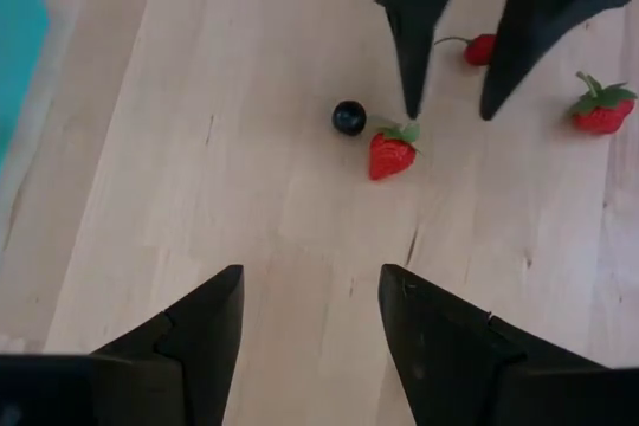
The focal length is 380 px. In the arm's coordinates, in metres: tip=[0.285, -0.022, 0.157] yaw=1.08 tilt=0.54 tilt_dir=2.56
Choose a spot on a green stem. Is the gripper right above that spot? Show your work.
Green stem: at (580, 75)
Going straight down, the gripper lands at: (269, 288)
Offset right in the picture: about 0.232 m
Offset up in the picture: about 0.157 m
Picture right, in the arm's axes = (cos(yaw), sin(yaw)) = (cos(1.08), sin(1.08)) = (0.471, 0.882)
Picture up, in the arm's axes = (-sin(yaw), cos(yaw)) = (-0.882, 0.471)
Move = offset right * picture right + offset up * picture up = 0.232 * (0.471, 0.882) + 0.157 * (-0.882, 0.471) = (-0.029, 0.279) m
Target = tip + move = (0.285, -0.022) + (-0.029, 0.279) = (0.256, 0.257) m
Length of the move = sqrt((-0.029)^2 + 0.279^2) = 0.281 m
Lined up (within 0.02 m)? 0.281 >= 0.02, so no
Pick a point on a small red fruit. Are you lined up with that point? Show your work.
Small red fruit: at (601, 110)
Going straight down, the gripper lands at: (269, 288)
Offset right in the picture: about 0.239 m
Offset up in the picture: about 0.127 m
Picture right, in the arm's axes = (cos(yaw), sin(yaw)) = (cos(1.08), sin(1.08)) = (0.471, 0.882)
Picture up, in the arm's axes = (-sin(yaw), cos(yaw)) = (-0.882, 0.471)
Move = offset right * picture right + offset up * picture up = 0.239 * (0.471, 0.882) + 0.127 * (-0.882, 0.471) = (0.001, 0.271) m
Target = tip + move = (0.285, -0.022) + (0.001, 0.271) = (0.286, 0.249) m
Length of the move = sqrt(0.001^2 + 0.271^2) = 0.271 m
Lined up (within 0.02 m)? 0.271 >= 0.02, so no
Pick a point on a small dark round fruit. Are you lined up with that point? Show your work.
Small dark round fruit: at (349, 116)
Going straight down, the gripper lands at: (269, 288)
Offset right in the picture: about 0.057 m
Offset up in the picture: about 0.121 m
Picture right, in the arm's axes = (cos(yaw), sin(yaw)) = (cos(1.08), sin(1.08)) = (0.471, 0.882)
Picture up, in the arm's axes = (-sin(yaw), cos(yaw)) = (-0.882, 0.471)
Move = offset right * picture right + offset up * picture up = 0.057 * (0.471, 0.882) + 0.121 * (-0.882, 0.471) = (-0.080, 0.107) m
Target = tip + move = (0.285, -0.022) + (-0.080, 0.107) = (0.205, 0.085) m
Length of the move = sqrt((-0.080)^2 + 0.107^2) = 0.134 m
Lined up (within 0.02 m)? 0.134 >= 0.02, so no
